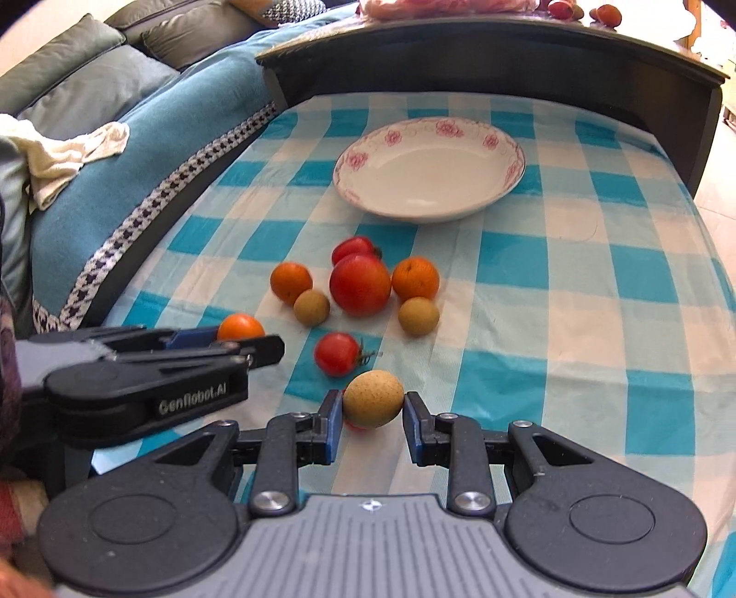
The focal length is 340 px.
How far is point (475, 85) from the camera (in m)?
0.34
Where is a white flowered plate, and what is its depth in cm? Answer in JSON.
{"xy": [435, 169], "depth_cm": 31.8}
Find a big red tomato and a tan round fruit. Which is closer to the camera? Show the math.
Big red tomato: pixel (359, 279), depth ≈ 22.5 cm
Tan round fruit: pixel (374, 397), depth ≈ 13.2 cm
Compare the depths: 13.2 < 22.5
Closer: tan round fruit
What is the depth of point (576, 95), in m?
0.30
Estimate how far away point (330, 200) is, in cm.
33.5
